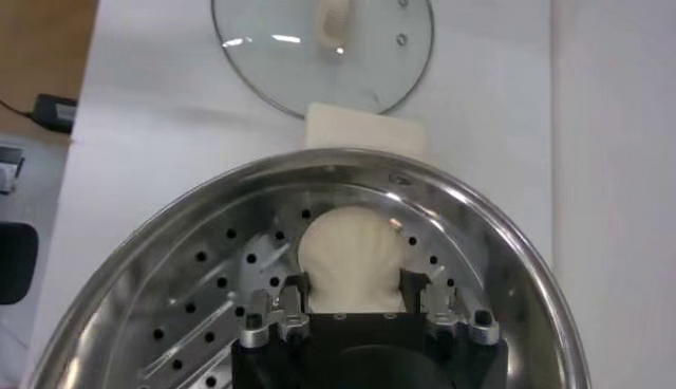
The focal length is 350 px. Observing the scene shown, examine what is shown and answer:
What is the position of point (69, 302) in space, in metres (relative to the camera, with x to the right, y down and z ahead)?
(-0.269, 0.101, 0.342)

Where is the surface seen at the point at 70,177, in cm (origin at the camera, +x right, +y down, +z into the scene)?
(-27.9, -2.5, 35.6)

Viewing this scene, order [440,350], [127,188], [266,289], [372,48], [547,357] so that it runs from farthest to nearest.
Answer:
[372,48] → [127,188] → [266,289] → [547,357] → [440,350]

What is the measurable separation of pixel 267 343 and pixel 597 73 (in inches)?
22.21

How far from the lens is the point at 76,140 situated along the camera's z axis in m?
0.361

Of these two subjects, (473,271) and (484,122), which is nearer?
(473,271)

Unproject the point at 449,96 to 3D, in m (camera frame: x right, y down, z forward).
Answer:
(0.145, -0.139, 0.462)

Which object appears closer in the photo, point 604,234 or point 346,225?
point 346,225

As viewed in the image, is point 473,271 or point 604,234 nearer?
point 473,271

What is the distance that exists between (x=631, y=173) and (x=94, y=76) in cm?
68.6

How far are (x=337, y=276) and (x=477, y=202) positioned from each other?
0.367 feet

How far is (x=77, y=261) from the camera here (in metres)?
0.346

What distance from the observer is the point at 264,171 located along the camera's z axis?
222 mm

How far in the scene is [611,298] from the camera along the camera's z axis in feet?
1.515

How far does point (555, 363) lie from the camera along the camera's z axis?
207 millimetres

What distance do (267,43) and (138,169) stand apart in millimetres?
205

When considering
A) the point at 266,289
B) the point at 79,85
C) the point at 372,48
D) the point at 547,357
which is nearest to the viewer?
the point at 547,357

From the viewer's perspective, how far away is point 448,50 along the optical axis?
470mm

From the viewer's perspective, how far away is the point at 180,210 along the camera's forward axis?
0.661 ft

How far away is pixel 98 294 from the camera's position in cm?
16.7

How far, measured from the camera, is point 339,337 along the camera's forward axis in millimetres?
146

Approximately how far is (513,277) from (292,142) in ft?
0.903

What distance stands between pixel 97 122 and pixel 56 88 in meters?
0.891
